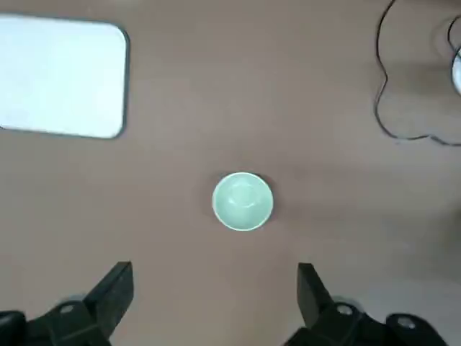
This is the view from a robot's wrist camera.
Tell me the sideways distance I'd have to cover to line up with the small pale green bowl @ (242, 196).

right by 2.4cm

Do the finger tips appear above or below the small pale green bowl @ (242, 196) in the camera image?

below

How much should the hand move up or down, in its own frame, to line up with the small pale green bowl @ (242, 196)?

down by 4.7cm

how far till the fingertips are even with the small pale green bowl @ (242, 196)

roughly 44.4cm

